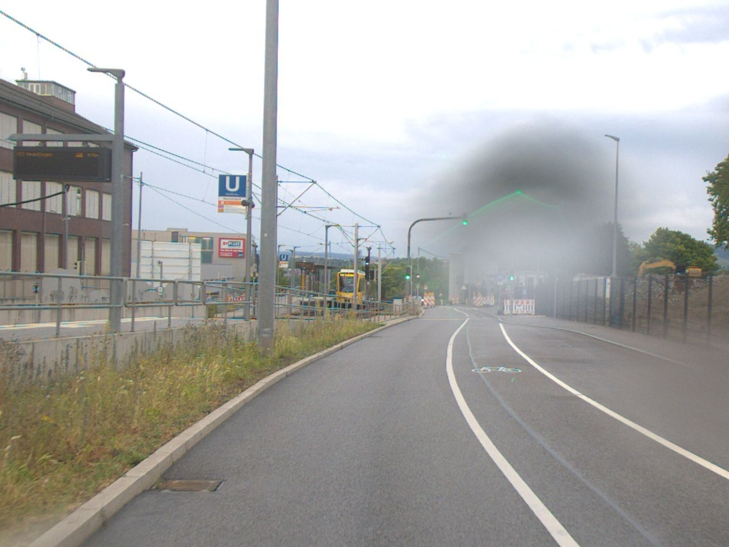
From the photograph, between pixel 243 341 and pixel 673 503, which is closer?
pixel 673 503

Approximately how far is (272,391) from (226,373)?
1001 mm

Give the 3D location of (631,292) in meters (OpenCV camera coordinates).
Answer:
(10.70, 0.72, 35.76)

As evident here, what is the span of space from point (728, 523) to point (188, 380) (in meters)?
9.27

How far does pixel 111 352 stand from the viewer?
13356mm

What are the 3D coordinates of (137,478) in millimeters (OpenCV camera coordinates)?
(-1741, 1506, 7126)

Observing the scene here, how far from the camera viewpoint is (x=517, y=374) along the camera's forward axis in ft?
54.6

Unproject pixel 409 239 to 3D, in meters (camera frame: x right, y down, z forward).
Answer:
(3.18, -2.30, 64.50)

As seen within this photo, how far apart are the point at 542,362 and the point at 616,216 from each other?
2260cm

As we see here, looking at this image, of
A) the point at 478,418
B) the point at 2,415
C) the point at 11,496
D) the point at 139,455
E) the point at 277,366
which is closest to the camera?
the point at 11,496

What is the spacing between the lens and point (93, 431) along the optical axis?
8.82 meters

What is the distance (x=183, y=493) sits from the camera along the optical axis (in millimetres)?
7035

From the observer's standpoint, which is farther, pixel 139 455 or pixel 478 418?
pixel 478 418

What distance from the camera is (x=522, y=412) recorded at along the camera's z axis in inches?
448

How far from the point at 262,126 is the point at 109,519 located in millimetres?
13611

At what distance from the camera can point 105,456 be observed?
8.14 metres

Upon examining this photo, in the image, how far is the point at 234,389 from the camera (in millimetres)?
13440

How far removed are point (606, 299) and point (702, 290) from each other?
15018 mm

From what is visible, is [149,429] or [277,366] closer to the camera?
[149,429]

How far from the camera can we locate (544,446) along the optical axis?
351 inches

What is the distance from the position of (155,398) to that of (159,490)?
13.3ft

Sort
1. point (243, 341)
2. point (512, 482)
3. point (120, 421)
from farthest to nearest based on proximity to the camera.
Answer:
point (243, 341) > point (120, 421) > point (512, 482)

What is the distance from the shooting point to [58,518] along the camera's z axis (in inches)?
229
